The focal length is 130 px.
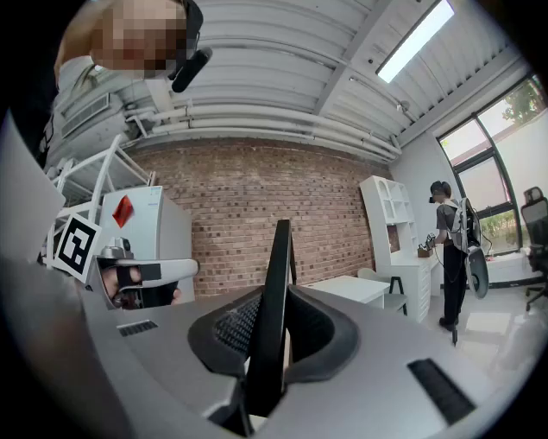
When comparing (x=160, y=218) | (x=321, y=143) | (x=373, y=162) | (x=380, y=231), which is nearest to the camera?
(x=160, y=218)

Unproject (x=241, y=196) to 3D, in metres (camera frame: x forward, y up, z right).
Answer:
(1.412, 0.252, -0.362)

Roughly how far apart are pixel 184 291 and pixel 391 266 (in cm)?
225.7

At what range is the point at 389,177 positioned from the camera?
86.28 inches

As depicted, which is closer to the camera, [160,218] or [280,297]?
[280,297]

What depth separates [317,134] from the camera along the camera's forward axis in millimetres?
1626

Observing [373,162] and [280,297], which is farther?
[373,162]

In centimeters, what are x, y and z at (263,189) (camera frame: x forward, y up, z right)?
(148.7, 34.3, -12.0)

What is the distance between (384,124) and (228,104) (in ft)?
8.77

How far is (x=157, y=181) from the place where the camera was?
1245 mm

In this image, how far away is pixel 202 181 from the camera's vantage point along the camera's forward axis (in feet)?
4.46

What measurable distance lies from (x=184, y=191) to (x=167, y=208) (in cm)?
66.4

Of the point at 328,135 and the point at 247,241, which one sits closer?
the point at 247,241

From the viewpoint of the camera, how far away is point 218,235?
1271 millimetres

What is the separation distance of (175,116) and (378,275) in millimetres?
3118

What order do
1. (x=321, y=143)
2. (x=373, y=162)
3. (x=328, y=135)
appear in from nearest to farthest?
(x=328, y=135) < (x=321, y=143) < (x=373, y=162)

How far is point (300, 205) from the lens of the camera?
1537 mm

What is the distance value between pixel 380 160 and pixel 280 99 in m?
2.34

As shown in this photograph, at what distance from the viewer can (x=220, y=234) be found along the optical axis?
1.28 m

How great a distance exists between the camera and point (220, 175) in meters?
1.42

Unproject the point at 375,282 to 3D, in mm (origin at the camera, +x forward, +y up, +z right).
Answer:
(973, -589, 955)

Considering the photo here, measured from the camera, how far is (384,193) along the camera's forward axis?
1.50 m

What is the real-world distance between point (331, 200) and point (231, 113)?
1.66 m
